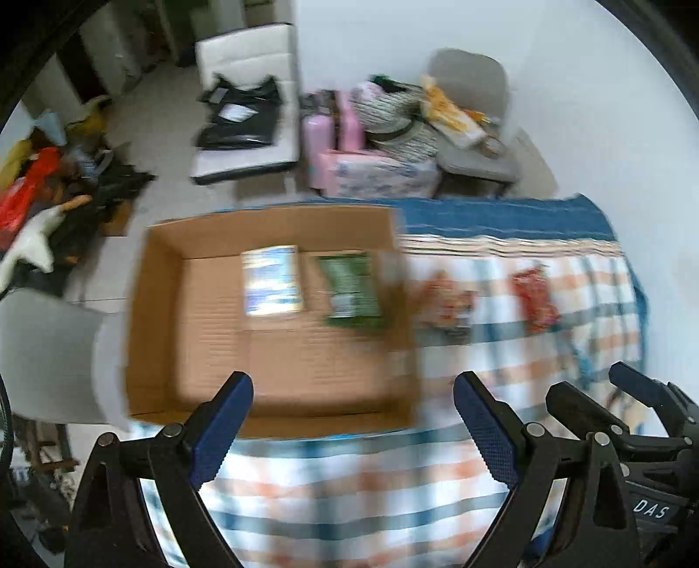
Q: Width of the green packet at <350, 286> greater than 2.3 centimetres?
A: Yes.
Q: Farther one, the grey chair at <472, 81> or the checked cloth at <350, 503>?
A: The grey chair.
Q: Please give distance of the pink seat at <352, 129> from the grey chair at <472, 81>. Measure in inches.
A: Roughly 22.5 inches.
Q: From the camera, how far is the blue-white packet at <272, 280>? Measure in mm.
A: Roughly 313 millimetres.
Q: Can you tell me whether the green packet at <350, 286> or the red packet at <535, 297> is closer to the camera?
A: The green packet.
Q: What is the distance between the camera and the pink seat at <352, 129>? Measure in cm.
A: Roughly 84.0 centimetres.
